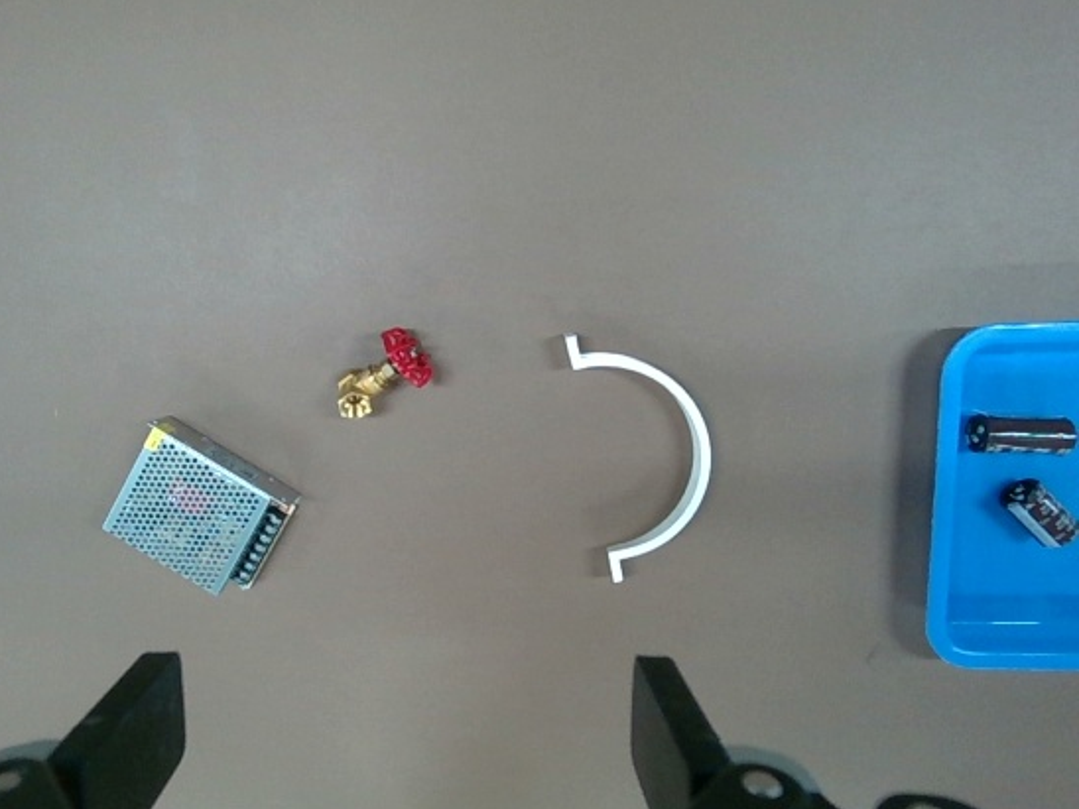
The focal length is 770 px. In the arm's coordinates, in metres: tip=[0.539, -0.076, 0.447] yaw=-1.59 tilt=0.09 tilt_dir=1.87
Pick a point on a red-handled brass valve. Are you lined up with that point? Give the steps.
Red-handled brass valve: pixel (406, 363)
Spot straight below the gripper: (489, 422)
Offset right in the picture ≈ -0.059 m
Offset up in the picture ≈ 0.051 m
Picture right, in the arm's axes = (cos(yaw), sin(yaw)) = (cos(-1.59), sin(-1.59)) = (-0.019, -1.000)
Picture up, in the arm's axes = (-sin(yaw), cos(yaw)) = (1.000, -0.019)
Move = offset right × picture right + offset up × picture up = -0.059 × (-0.019, -1.000) + 0.051 × (1.000, -0.019) = (0.052, 0.058) m
Goal = tip + move = (0.539, -0.076) + (0.052, 0.058) = (0.591, -0.018) m
Distance to move = √(0.052² + 0.058²) = 0.078 m
Lined up (within 0.02 m)? 0.078 ≥ 0.02, so no
